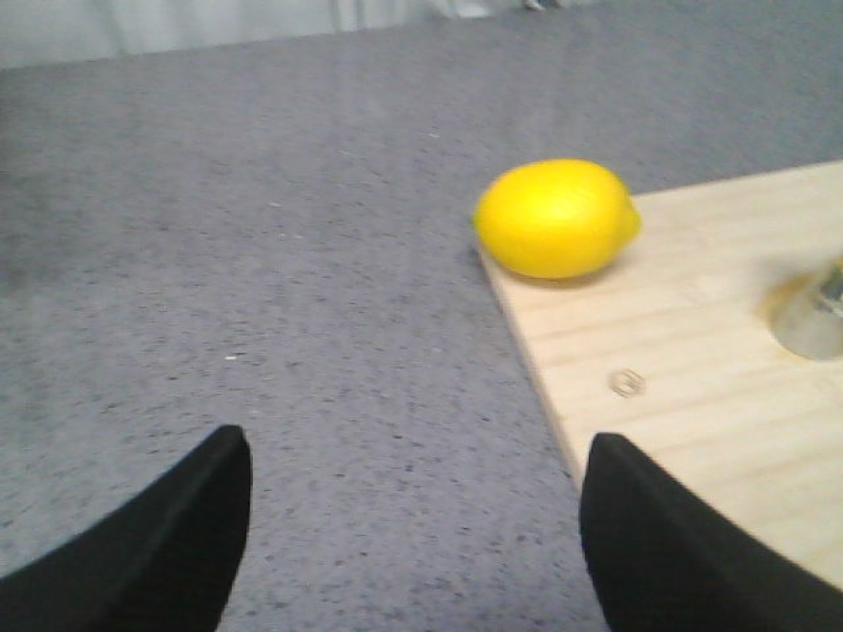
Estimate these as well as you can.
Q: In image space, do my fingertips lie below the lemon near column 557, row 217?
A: Yes.
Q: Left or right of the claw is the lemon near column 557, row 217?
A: Right.
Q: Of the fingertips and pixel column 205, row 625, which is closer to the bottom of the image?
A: Pixel column 205, row 625.
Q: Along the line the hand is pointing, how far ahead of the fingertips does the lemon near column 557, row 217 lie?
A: 22.6 centimetres.
